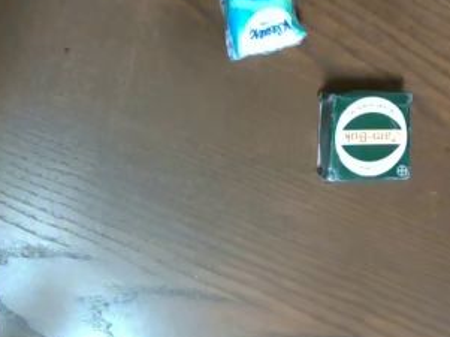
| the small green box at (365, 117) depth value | 13.5 in |
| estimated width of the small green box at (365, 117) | 2.6 in |
